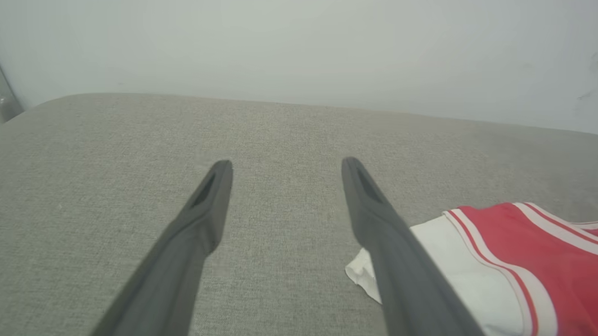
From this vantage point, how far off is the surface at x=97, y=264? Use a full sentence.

The estimated depth of the surface at x=97, y=264 from the camera is 20.8 centimetres.

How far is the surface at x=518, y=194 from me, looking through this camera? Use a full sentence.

The depth of the surface at x=518, y=194 is 31.1 centimetres.

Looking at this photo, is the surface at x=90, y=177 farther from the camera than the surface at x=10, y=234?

Yep

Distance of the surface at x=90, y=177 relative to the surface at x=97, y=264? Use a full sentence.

The distance separating the surface at x=97, y=264 and the surface at x=90, y=177 is roughly 10.9 centimetres.

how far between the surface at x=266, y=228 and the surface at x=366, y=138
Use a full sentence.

The surface at x=366, y=138 lies at a distance from the surface at x=266, y=228 of about 20.1 centimetres.

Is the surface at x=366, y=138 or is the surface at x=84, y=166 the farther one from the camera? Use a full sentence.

Of the pair the surface at x=366, y=138 and the surface at x=84, y=166, the one farther out is the surface at x=366, y=138.

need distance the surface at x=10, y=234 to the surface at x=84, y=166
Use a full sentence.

The straight-line distance between the surface at x=10, y=234 and the surface at x=84, y=166 is 8.8 centimetres.

